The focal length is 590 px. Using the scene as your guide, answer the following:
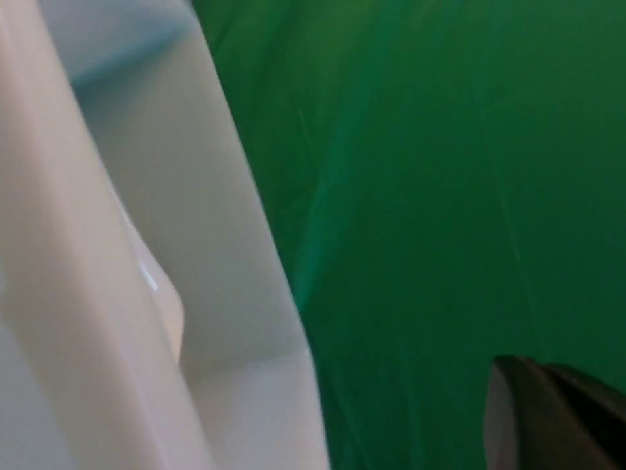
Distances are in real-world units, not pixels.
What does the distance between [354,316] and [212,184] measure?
9.13 inches

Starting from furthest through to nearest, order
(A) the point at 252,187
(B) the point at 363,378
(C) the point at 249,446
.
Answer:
(B) the point at 363,378
(A) the point at 252,187
(C) the point at 249,446

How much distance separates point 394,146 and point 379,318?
20.3cm

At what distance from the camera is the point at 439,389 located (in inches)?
28.58

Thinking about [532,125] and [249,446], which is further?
[532,125]

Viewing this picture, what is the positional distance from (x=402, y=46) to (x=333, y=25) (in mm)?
76

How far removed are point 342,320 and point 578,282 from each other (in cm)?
27.5

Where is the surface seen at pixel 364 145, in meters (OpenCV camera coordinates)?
(0.057, -0.099, 0.652)

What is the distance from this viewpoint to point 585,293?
67.6 centimetres

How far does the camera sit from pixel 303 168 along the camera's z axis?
0.652 meters

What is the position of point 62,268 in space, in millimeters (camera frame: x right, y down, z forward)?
(-55, 7, 130)

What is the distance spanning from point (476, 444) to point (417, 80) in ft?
1.481

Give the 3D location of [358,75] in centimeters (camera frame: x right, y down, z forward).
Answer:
(4.9, -17.2, 63.7)

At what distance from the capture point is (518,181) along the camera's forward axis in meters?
0.652

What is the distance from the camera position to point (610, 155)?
24.90 inches

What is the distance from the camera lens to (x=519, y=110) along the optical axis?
0.634 m

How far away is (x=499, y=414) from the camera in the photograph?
9.4 centimetres

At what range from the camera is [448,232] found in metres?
0.675

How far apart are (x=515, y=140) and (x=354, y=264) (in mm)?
223

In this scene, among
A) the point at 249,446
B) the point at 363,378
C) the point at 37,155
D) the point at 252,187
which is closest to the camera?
the point at 37,155

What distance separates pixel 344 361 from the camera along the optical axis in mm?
707

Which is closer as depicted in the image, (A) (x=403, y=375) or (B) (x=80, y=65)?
(B) (x=80, y=65)

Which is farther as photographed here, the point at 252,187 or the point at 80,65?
the point at 252,187
